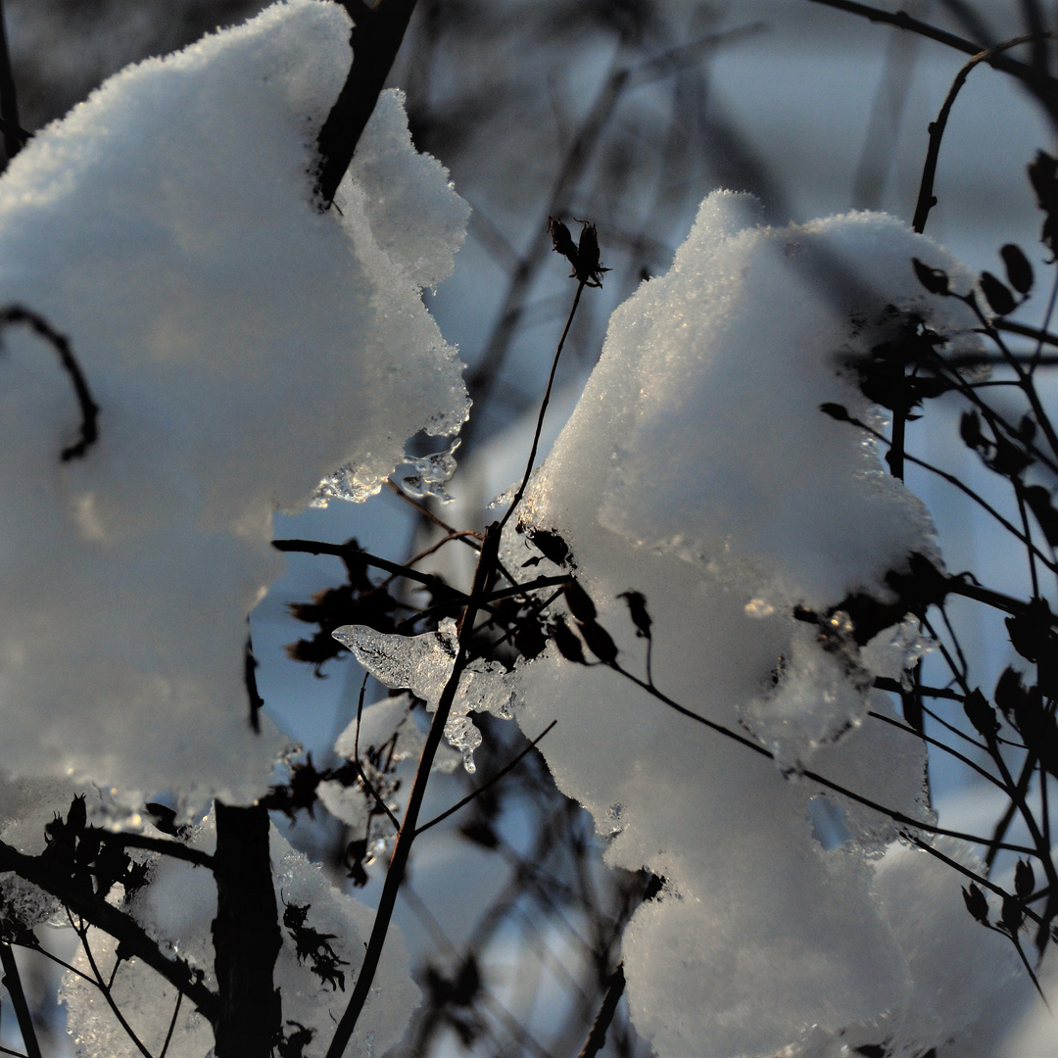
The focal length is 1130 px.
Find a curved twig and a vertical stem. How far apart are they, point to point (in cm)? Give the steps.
Curved twig: at (108, 923), depth ~ 25.8 cm
Vertical stem: at (411, 804), depth ~ 21.5 cm
Gap in the image plane ~ 7.8 cm
Depth gap = 25.8 - 21.5 = 4.3 cm
Straight-line distance = sqrt(gap in the image plane**2 + depth gap**2) = sqrt(7.8**2 + 4.3**2) = 8.9 cm
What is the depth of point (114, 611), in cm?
16.0
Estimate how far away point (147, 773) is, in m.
0.162
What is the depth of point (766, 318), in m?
0.217
